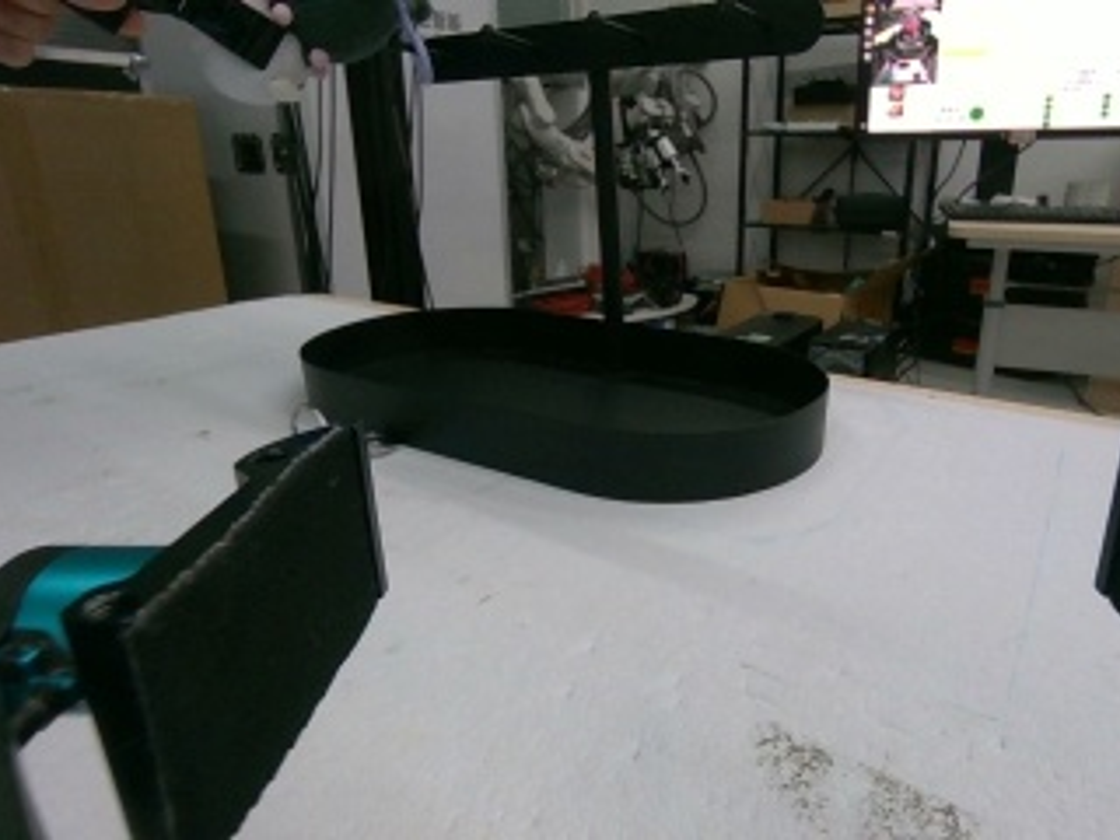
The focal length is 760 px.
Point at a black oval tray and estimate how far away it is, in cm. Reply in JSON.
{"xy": [460, 362], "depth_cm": 49.1}
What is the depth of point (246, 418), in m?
0.398
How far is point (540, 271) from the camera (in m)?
3.208
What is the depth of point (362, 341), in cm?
47.2
